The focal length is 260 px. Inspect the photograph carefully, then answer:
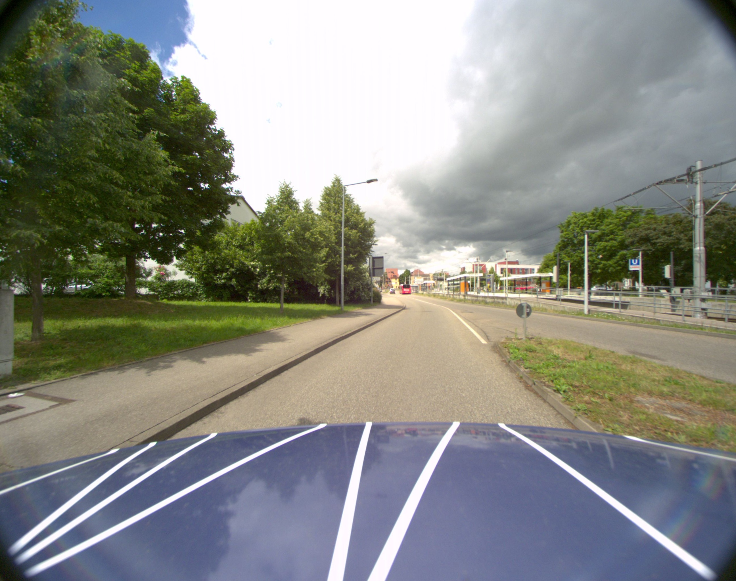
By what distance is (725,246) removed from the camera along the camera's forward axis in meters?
21.8

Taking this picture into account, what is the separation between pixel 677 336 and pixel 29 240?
627 inches

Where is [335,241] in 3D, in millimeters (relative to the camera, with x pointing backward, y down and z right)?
(-19047, -3798, -2491)

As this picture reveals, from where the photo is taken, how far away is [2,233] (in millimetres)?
4390

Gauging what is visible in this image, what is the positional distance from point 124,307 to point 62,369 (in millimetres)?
8247

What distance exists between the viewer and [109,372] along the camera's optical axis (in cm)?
467

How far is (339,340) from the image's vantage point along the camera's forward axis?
831 centimetres

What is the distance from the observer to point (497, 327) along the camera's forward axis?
34.6 feet

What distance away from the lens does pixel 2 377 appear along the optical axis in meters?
3.88

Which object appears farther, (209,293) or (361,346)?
(209,293)

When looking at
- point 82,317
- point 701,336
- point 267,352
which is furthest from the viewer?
point 82,317

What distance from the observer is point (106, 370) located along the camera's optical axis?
15.6ft

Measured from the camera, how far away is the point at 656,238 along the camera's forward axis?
26207mm

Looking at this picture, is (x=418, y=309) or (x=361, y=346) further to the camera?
(x=418, y=309)

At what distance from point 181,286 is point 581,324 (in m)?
25.2

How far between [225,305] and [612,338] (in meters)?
20.0

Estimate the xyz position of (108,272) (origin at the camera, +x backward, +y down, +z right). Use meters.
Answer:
(-17.39, -1.43, -17.54)

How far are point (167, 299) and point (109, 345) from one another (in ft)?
53.5

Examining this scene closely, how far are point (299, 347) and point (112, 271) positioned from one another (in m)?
19.0

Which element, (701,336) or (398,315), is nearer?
(701,336)

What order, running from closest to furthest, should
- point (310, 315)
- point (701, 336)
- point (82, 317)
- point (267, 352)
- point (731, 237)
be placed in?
point (267, 352) < point (701, 336) < point (82, 317) < point (310, 315) < point (731, 237)

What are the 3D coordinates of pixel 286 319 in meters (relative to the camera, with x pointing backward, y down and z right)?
(-11.41, 1.17, -3.64)

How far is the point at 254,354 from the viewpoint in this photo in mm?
6360
